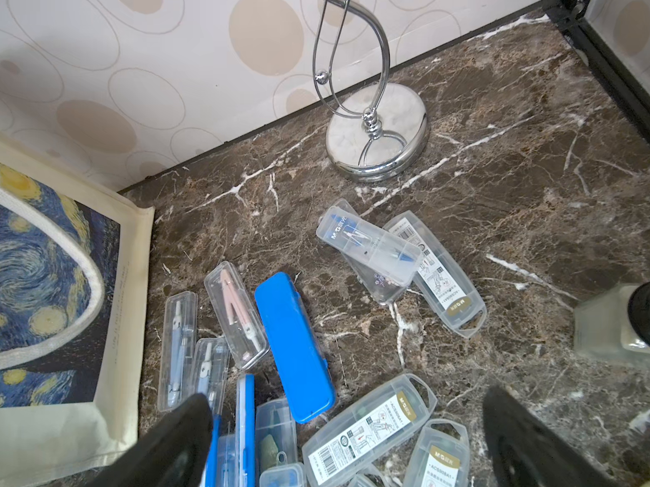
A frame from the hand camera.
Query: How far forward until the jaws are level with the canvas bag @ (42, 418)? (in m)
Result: Close to 0.113 m.
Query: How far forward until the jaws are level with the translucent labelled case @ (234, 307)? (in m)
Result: Close to 0.230 m.
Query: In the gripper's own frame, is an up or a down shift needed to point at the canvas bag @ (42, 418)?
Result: Move the gripper down.
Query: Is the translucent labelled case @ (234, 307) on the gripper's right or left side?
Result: Hmm, left.
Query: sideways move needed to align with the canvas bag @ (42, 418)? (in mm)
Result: Maybe 304 mm left.
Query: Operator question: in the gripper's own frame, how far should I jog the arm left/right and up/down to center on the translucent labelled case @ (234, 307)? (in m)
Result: Go 0.147 m left and 0.142 m down.
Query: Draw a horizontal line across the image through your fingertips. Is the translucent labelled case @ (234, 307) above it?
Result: Yes.
